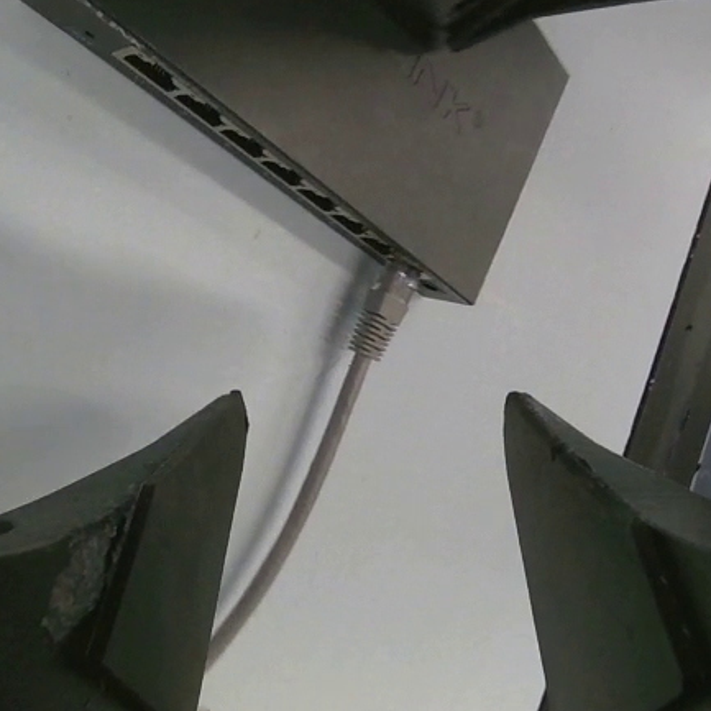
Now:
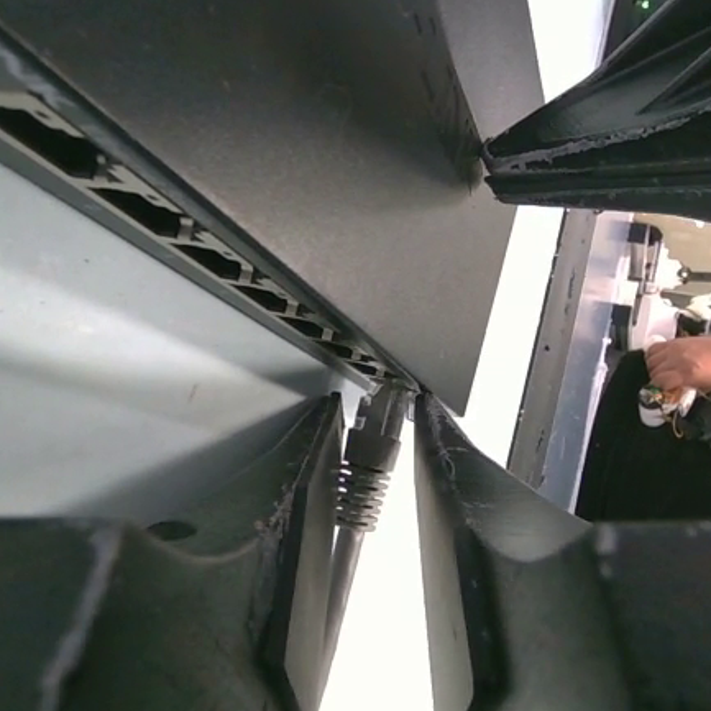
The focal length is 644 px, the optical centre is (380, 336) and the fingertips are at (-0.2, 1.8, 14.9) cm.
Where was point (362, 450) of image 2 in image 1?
[372, 300]
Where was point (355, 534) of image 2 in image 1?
[362, 359]
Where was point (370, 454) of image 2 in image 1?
[376, 304]
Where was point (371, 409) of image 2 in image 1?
[385, 278]
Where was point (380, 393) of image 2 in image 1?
[391, 266]
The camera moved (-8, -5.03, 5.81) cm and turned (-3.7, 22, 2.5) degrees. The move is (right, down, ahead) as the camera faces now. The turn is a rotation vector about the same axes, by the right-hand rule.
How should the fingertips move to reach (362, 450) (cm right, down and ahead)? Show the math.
In image 1: (372, 300)
Lens distortion: small
Without the rotation = (372, 300) rotated by (3.7, -22, -2.5) degrees = (107, 259)
Disparity in x = 107 − 362 = -255 px
Pixels from centre = 107 − 380 = -273 px
Depth = (focal length × move right − pixels from centre × move ahead) / disparity = (644 × (-8) − (-273) × 5.81) / (-255) = (-5152 − (-1586.13)) / (-255) = -3565.87 / (-255) = 14.0 cm
Right of the camera = (x − centre x) × depth / focal length = (362 − 380) × 14.0 / 644 = -0.4 cm
Down from the camera = (y − centre y) × depth / focal length = (450 − 336) × 14.0 / 644 = 2.5 cm
Offset = (right, down, depth) − fingertips = (-0.4, 2.5, 14.0) − (-0.2, 1.8, 14.9) = (-0.2, 0.7, -0.9) cm
Between the fingers? yes
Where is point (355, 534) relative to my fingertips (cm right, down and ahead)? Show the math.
In image 1: (362, 359)
Lens distortion: small
Without the rotation = (362, 359) rotated by (3.7, -22, -2.5) degrees = (99, 324)
Disparity in x = 99 − 355 = -256 px
Pixels from centre = 99 − 380 = -281 px
Depth = (focal length × move right − pixels from centre × move ahead) / disparity = (644 × (-8) − (-281) × 5.81) / (-256) = (-5152 − (-1632.61)) / (-256) = -3519.39 / (-256) = 13.7 cm
Right of the camera = (x − centre x) × depth / focal length = (355 − 380) × 13.7 / 644 = -0.5 cm
Down from the camera = (y − centre y) × depth / focal length = (534 − 336) × 13.7 / 644 = 4.2 cm
Offset = (right, down, depth) − fingertips = (-0.5, 4.2, 13.7) − (-0.2, 1.8, 14.9) = (-0.3, 2.4, -1.2) cm
Between the fingers? maybe
